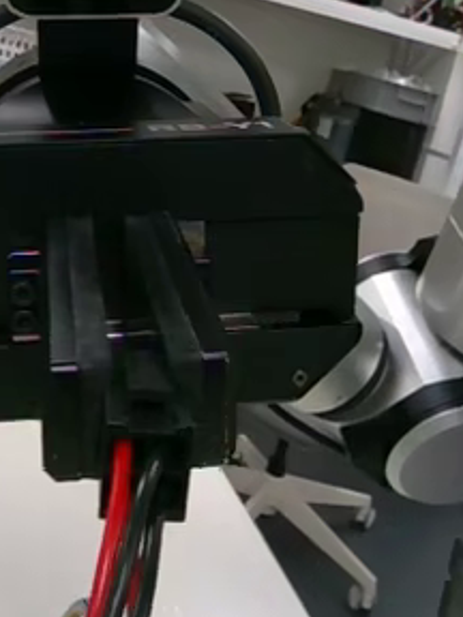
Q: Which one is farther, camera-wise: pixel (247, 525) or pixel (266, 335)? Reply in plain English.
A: My answer is pixel (247, 525).
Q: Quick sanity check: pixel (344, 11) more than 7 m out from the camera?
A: Nope.
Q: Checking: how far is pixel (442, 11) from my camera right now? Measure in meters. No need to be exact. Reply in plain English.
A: Approximately 3.42 m.
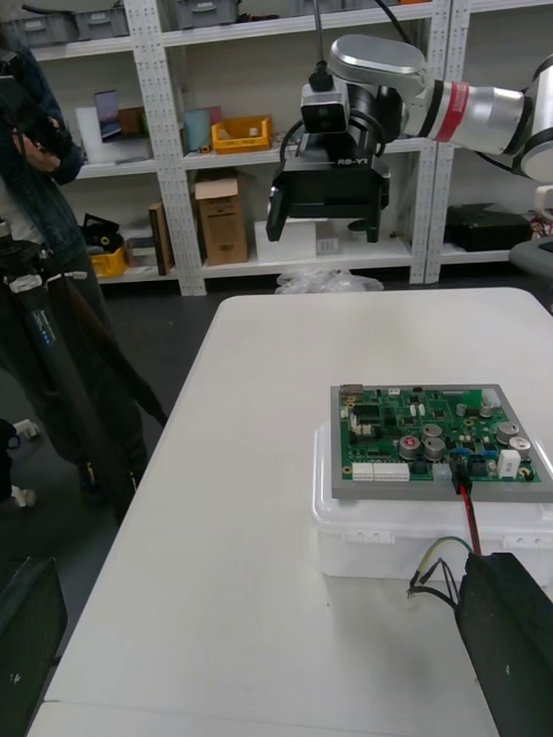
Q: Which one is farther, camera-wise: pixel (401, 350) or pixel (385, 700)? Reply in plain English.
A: My answer is pixel (401, 350).
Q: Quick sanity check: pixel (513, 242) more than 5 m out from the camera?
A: Nope.
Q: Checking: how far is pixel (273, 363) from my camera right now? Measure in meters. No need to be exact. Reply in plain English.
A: Approximately 0.90 m.
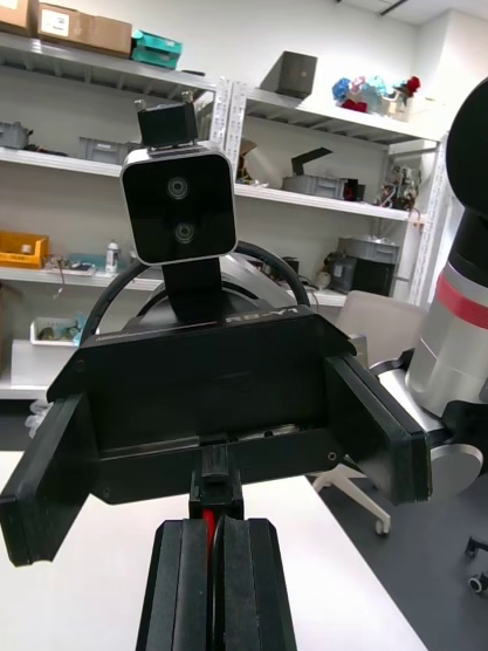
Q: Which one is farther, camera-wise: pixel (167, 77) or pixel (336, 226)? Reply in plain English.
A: My answer is pixel (336, 226).
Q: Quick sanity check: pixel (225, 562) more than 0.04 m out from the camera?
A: Yep.
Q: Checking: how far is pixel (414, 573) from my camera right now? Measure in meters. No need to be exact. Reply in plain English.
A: Approximately 1.91 m.
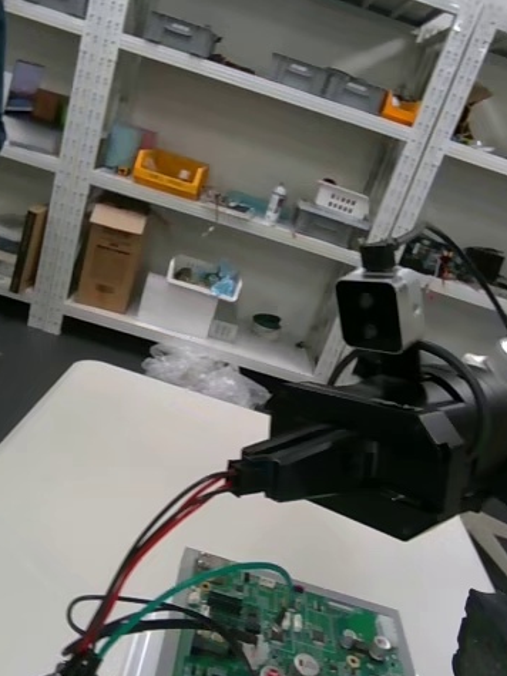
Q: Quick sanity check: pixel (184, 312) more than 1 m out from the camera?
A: Yep.
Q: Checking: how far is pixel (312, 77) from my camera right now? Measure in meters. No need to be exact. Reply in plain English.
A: Approximately 2.49 m.
